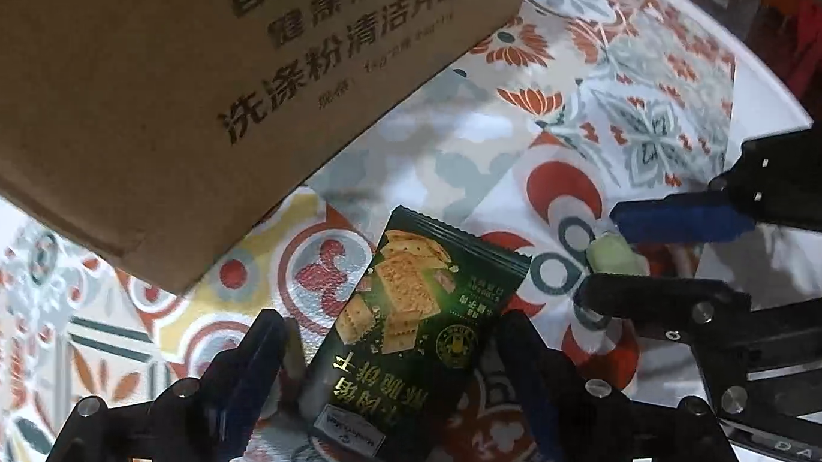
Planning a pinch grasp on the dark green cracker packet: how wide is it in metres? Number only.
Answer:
0.047
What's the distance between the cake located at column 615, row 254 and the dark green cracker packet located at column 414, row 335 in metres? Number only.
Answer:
0.078
